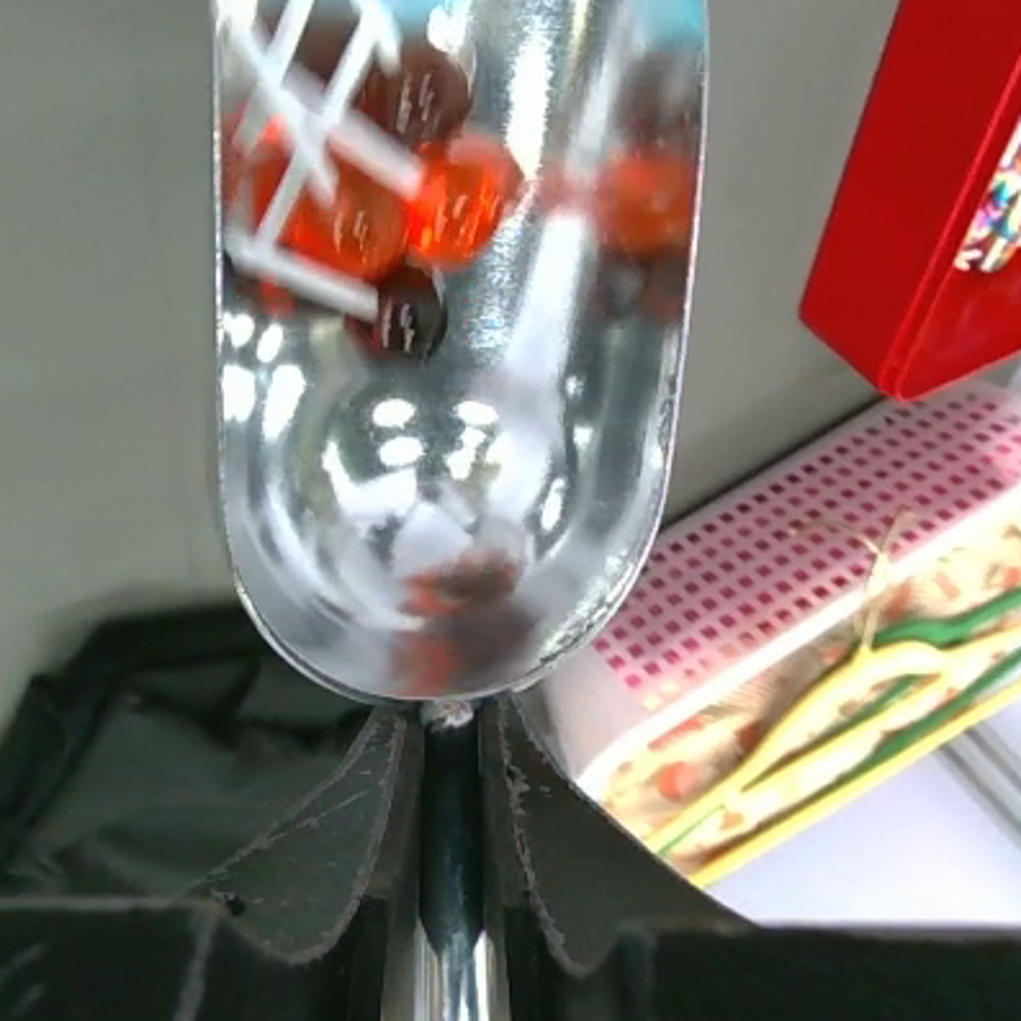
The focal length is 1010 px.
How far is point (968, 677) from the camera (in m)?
0.580
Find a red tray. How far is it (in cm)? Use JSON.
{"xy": [921, 322], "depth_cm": 39.3}
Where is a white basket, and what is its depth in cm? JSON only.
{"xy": [731, 592], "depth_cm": 47.4}
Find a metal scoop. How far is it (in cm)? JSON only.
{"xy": [459, 142], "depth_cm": 10.2}
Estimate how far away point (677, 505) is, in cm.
51.9
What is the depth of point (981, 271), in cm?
48.8
